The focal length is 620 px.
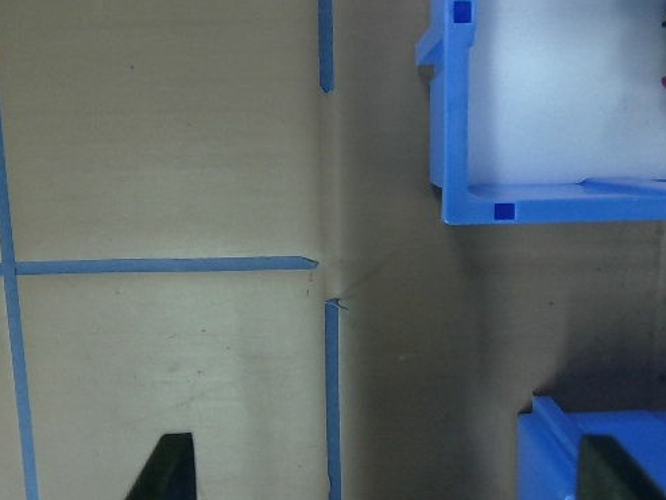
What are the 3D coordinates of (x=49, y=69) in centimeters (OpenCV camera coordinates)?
(-20.4, -13.0, 44.5)

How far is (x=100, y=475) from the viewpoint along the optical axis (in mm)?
494

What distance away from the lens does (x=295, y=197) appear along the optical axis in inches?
17.96

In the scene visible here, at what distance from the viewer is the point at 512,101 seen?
44.0 cm

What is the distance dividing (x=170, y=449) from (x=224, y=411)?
36.5cm

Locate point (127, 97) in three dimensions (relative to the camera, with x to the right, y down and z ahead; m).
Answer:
(-0.148, -0.110, 0.447)

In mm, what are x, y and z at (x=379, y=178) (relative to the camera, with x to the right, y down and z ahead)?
(34, -52, 453)

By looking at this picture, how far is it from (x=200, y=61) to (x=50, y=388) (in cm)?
27.7

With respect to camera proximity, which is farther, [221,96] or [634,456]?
[221,96]

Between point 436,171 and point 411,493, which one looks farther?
point 411,493

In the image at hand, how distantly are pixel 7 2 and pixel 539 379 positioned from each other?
47.6 centimetres

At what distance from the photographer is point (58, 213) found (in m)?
0.462

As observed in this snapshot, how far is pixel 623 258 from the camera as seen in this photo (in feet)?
1.505

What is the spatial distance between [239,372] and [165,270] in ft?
0.317

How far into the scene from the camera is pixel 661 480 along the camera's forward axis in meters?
0.362

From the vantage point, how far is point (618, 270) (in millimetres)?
460

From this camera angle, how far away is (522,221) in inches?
12.39

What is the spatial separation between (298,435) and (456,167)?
26.7 cm

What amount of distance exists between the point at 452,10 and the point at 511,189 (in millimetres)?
166

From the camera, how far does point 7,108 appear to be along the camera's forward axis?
450mm
